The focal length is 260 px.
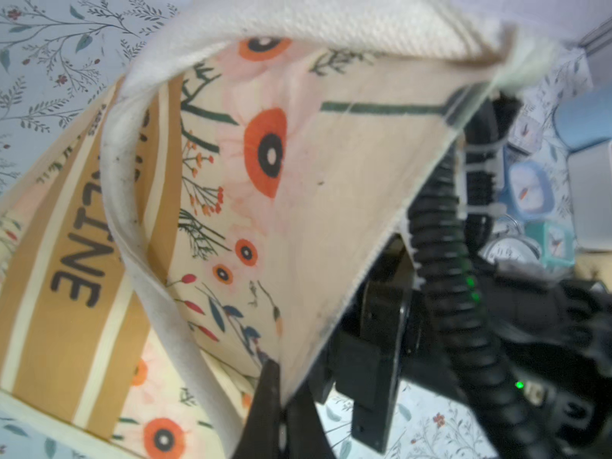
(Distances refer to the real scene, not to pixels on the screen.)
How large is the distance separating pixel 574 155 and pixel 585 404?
648 mm

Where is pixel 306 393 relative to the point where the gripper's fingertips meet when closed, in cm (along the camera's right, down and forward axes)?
(0.8, -0.5, -2.1)

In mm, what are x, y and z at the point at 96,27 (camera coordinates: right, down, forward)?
(-294, -266, 334)

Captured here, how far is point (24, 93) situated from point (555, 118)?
34.99 inches

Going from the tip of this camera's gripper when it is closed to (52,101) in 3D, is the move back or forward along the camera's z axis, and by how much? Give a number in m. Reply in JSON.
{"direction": "forward", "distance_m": 0.211}

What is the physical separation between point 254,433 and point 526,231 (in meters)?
0.571

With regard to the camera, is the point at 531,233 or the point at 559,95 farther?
the point at 559,95

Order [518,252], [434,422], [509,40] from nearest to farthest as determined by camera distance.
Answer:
[509,40] < [434,422] < [518,252]

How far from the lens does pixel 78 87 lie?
31.7 cm

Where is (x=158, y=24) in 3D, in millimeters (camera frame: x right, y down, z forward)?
(-217, -283, 358)

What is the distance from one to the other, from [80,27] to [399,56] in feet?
1.563

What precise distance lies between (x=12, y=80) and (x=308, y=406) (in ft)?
1.621

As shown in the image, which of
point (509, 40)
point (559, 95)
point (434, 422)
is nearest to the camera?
point (509, 40)

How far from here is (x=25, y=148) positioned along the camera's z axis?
0.952 ft

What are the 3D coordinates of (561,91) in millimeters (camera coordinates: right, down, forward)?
(517, -262, 564)

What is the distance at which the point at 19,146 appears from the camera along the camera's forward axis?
28.9 centimetres

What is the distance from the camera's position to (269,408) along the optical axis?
0.226 ft

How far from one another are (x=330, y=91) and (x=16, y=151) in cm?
42.1

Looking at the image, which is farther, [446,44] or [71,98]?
[71,98]

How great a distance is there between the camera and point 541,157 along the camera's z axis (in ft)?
1.704

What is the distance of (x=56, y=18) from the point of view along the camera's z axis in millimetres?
321

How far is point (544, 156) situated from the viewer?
0.521 metres

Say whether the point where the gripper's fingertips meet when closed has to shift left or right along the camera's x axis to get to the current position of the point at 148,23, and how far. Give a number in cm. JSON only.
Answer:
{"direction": "left", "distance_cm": 22.3}

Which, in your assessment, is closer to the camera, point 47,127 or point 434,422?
point 47,127

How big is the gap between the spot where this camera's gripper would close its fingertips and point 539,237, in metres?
0.562

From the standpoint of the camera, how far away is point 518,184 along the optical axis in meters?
0.455

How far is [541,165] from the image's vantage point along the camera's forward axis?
20.32 inches
